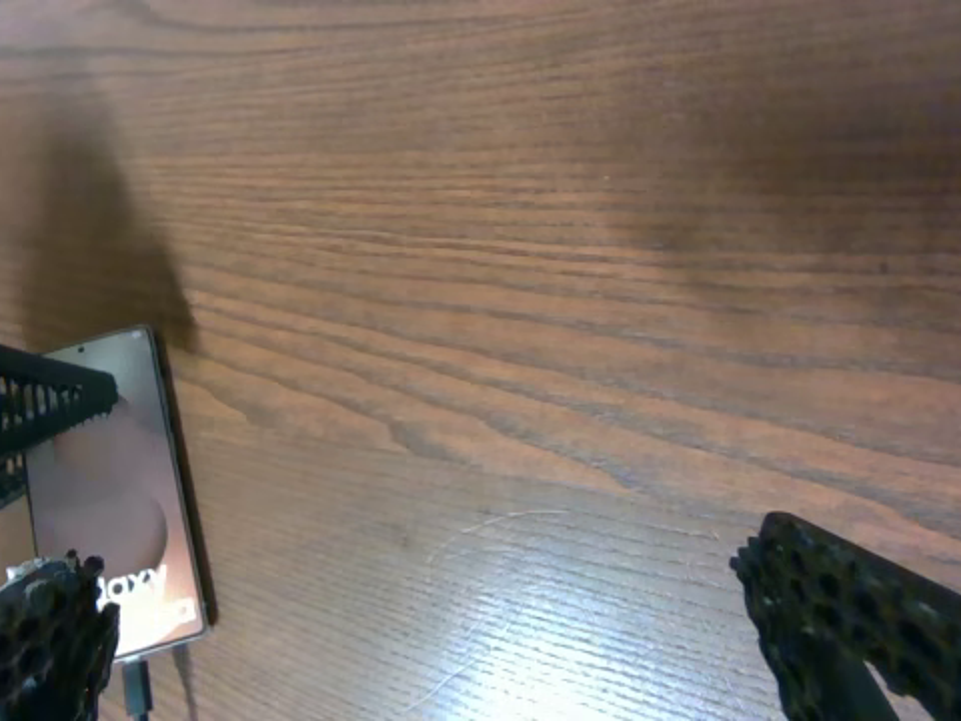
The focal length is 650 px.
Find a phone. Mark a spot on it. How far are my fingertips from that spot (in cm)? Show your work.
Where the fingertips would meet: pixel (399, 596), depth ≈ 9.5 cm
Phone: pixel (107, 479), depth ≈ 34.0 cm
Ahead = object depth - fingertip depth = 34.0 - 9.5 = 24.5 cm
Right of the fingertips ≈ -15.4 cm
Down from the fingertips ≈ 2.9 cm
Straight-line distance = √(ahead² + right² + down²) = √(24.5² + (-15.4)² + 2.9²) = 29.1 cm
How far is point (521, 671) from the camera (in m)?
0.242
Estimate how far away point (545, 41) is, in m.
0.265
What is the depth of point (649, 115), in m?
0.242
